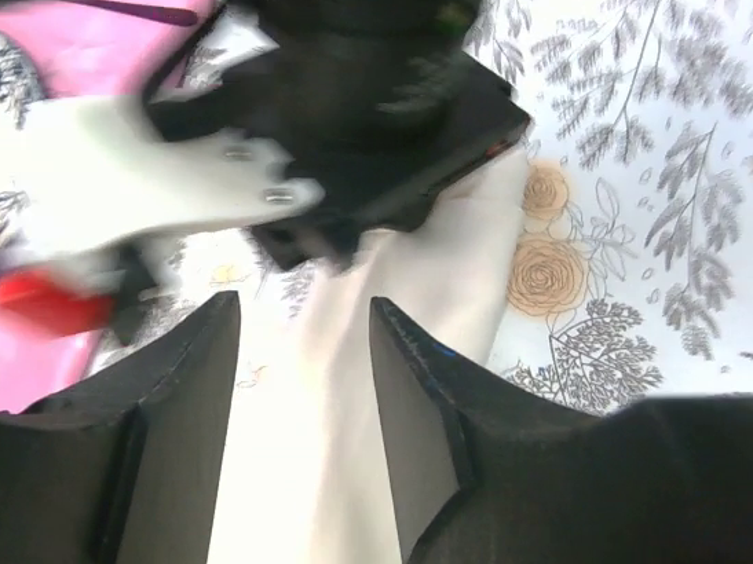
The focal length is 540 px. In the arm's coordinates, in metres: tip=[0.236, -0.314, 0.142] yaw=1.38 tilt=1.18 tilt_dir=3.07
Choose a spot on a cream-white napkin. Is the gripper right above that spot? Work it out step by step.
Cream-white napkin: pixel (304, 502)
Where the gripper would land: (377, 350)
Offset right in the image ≈ -0.038 m
Offset up in the image ≈ -0.072 m
Image right, in the arm's axes = (cos(yaw), sin(yaw)) = (cos(1.38), sin(1.38)) = (0.190, 0.982)
Image up, in the arm's axes = (-sin(yaw), cos(yaw)) = (-0.982, 0.190)
Move = offset right × image right + offset up × image up = -0.038 × (0.190, 0.982) + (-0.072) × (-0.982, 0.190) = (0.063, -0.051) m
Target = tip + move = (0.236, -0.314) + (0.063, -0.051) = (0.299, -0.365) m
Distance to move = √(0.063² + (-0.051)²) = 0.081 m
Lined up (within 0.02 m)? 0.081 ≥ 0.02, so no
